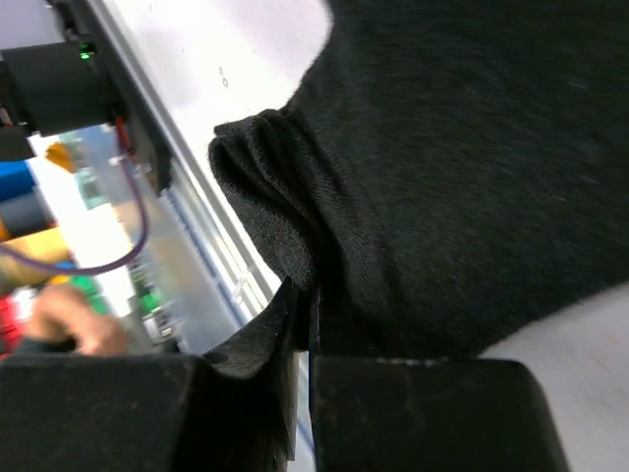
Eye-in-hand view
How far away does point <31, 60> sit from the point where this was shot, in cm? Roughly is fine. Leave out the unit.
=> 27
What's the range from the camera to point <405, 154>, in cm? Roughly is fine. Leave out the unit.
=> 9
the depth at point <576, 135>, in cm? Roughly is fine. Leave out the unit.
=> 6
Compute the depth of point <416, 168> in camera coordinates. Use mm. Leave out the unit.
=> 93
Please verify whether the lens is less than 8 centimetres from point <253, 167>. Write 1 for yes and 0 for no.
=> 0
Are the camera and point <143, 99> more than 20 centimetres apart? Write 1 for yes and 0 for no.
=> 1
